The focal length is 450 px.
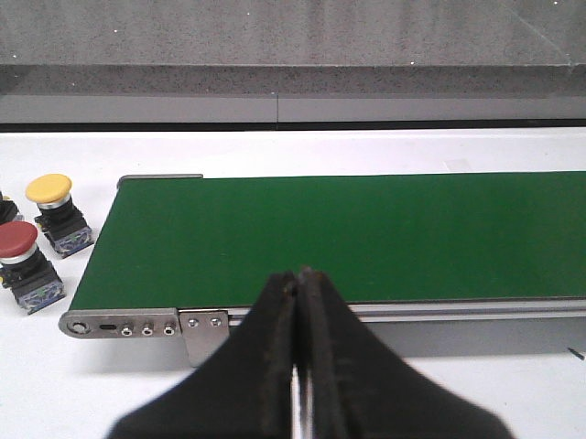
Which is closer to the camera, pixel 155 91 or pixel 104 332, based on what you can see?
pixel 104 332

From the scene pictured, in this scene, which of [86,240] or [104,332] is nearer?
[104,332]

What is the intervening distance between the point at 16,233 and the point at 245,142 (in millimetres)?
306

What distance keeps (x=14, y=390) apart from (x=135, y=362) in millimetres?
87

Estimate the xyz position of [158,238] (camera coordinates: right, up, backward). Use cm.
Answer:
(-11.0, -3.2, -36.6)

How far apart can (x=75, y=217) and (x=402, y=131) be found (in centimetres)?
42.3

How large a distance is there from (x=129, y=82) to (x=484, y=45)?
1.553ft

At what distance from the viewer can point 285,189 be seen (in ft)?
1.37

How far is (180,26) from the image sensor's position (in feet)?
2.14

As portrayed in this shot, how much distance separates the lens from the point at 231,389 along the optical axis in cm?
6.7

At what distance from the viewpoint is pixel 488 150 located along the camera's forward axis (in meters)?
0.59

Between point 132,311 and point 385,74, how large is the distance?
16.43 inches

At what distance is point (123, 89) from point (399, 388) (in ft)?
1.93

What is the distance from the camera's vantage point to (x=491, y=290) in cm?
32.8

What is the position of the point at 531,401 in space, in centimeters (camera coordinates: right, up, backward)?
(17.7, -15.1, -33.7)

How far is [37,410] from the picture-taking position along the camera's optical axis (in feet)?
1.07

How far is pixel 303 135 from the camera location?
2.016 feet

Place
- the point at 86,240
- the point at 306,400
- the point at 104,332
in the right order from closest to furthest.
the point at 306,400
the point at 104,332
the point at 86,240

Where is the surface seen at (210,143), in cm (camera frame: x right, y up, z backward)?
(-11.1, 7.5, -59.8)

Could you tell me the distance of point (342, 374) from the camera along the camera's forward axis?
0.07m

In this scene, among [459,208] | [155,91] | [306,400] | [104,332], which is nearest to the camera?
[306,400]

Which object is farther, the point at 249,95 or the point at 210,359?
the point at 249,95

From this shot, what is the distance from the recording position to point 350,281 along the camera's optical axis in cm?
33.4
